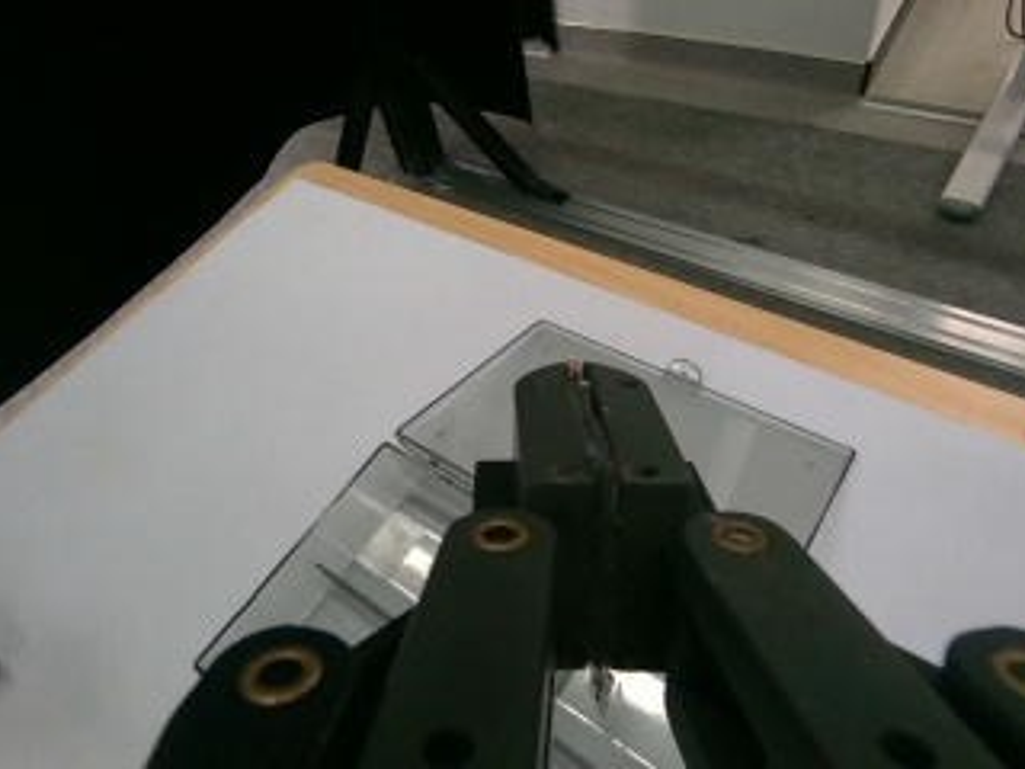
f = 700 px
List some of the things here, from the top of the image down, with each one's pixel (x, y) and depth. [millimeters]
- black tripod stand: [398, 81]; 1406 mm
- clear plastic box: [369, 552]; 342 mm

